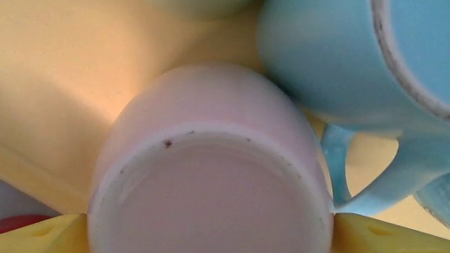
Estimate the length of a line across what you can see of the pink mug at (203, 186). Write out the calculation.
Real span ≈ 5.4 cm
Edges: (92, 186), (327, 186)
Span in pixels = 327 - 92 = 235 px
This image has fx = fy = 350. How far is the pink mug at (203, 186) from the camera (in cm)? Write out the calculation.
Depth = focal length · real span / span in pixels = 350 · 5.4 / 235 = 8.0 cm
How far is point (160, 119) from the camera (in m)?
0.082
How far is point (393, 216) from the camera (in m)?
0.180
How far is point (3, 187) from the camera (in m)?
0.187
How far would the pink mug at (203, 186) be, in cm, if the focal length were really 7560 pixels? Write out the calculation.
Depth = focal length · real span / span in pixels = 7560 · 5.4 / 235 = 173.7 cm
